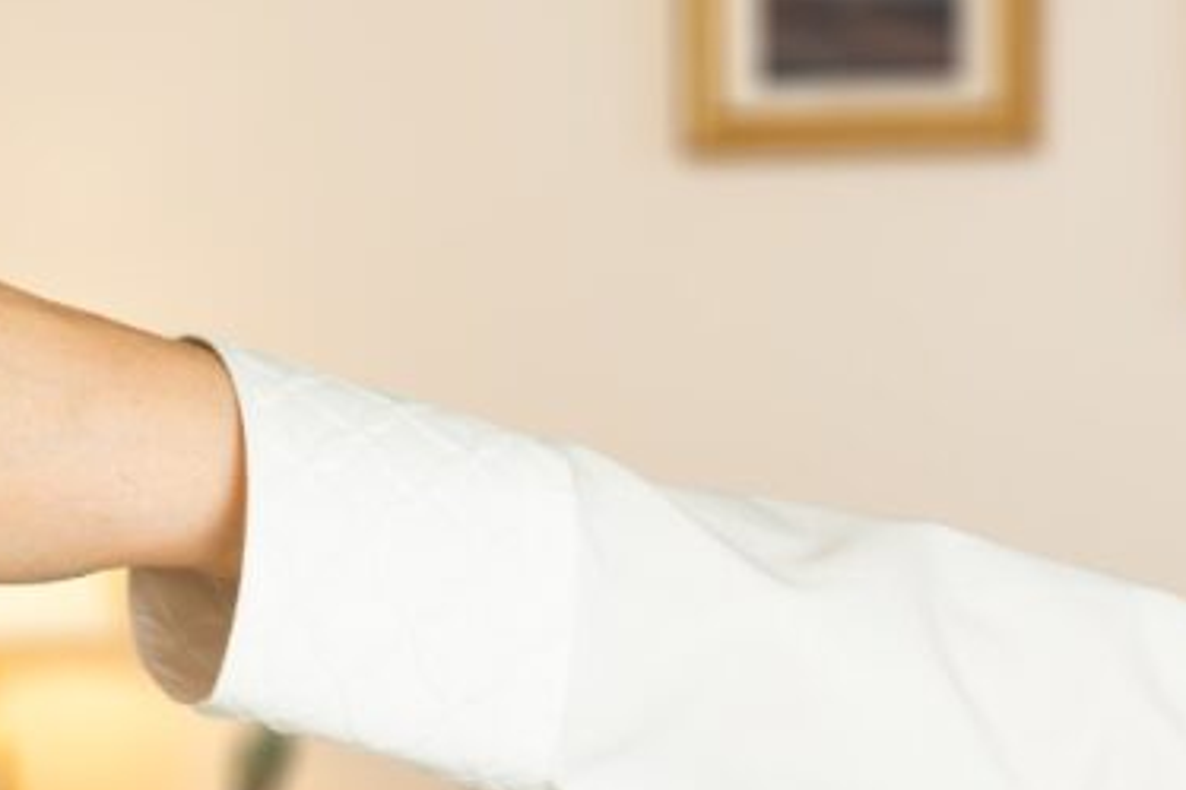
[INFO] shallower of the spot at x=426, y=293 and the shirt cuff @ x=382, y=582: the shirt cuff @ x=382, y=582
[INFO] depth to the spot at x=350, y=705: 80.9 centimeters
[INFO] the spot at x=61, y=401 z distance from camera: 79.1 centimeters
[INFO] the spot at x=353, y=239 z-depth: 347.1 centimeters
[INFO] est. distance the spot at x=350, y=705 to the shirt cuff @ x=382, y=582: 2.3 centimeters
